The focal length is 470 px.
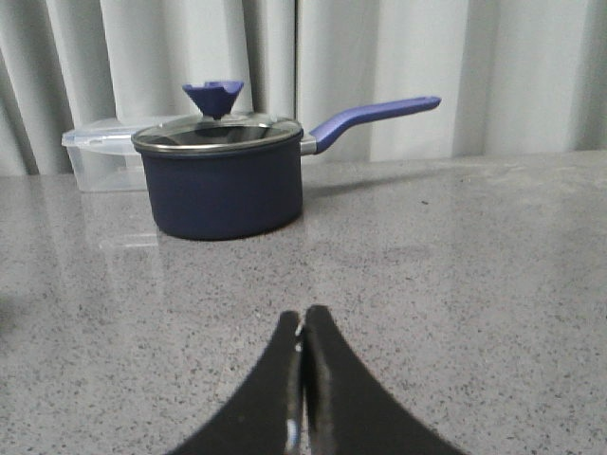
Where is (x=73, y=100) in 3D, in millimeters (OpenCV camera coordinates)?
(-337, -172, 699)

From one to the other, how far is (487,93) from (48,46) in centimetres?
63.8

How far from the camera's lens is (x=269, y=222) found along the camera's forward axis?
1.469 feet

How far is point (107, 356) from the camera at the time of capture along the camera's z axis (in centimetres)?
28.4

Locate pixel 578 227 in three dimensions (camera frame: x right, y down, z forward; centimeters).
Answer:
(25.1, 0.9, 42.6)

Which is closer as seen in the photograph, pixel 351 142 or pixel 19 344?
pixel 19 344

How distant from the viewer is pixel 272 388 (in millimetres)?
78

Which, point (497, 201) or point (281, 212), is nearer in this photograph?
point (281, 212)

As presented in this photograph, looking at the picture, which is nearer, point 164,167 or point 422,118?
point 164,167

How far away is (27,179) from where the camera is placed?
691mm

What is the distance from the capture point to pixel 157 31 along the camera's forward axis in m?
0.671

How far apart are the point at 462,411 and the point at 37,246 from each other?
15.95 inches

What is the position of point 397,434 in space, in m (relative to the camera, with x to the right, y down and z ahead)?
(0.013, 0.030, 0.064)

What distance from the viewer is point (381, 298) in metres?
0.328

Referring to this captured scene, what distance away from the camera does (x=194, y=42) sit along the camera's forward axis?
0.662 m

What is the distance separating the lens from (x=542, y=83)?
0.651 metres

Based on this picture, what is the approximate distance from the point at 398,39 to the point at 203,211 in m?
0.385

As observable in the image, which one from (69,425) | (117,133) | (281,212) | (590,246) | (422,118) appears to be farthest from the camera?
(422,118)

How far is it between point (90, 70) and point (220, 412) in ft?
2.409

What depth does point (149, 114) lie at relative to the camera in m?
0.708

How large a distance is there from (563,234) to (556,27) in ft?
1.164

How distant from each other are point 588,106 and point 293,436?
2.458ft

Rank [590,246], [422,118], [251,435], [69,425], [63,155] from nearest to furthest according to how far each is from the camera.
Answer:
[251,435] → [69,425] → [590,246] → [422,118] → [63,155]
